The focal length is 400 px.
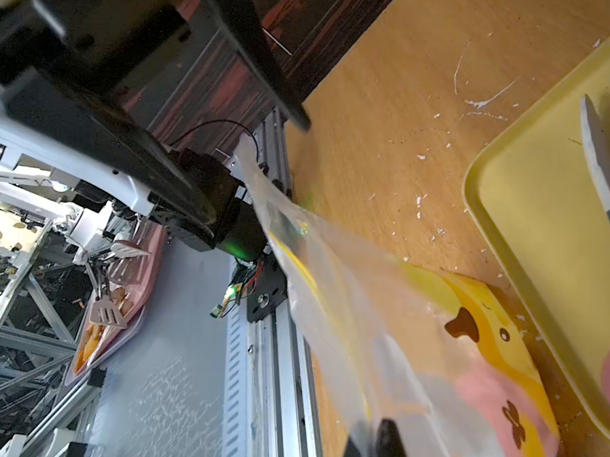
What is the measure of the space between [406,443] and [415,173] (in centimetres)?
28.7

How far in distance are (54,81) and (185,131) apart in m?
0.631

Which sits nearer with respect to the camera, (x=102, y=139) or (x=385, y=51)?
(x=102, y=139)

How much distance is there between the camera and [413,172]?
0.378m

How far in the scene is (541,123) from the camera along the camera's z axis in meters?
0.280

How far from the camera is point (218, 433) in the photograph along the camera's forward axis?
44.5 cm

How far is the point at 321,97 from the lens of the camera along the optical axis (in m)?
0.617

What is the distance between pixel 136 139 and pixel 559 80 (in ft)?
0.981

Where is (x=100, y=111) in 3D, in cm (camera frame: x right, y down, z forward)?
(-8.0, -4.4, 17.3)

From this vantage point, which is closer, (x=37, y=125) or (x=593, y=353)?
(x=37, y=125)

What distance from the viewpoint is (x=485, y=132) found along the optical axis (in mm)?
325

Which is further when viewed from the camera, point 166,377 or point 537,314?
point 166,377

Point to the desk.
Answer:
[435, 47]

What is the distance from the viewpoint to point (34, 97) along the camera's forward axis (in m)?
0.162

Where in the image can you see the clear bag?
(404, 350)

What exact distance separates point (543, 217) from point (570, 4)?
0.194 m

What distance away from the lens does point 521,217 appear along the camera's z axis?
26.4cm

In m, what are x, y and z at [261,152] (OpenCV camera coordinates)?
(-0.068, -0.123, 0.703)

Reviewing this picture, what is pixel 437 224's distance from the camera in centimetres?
32.4
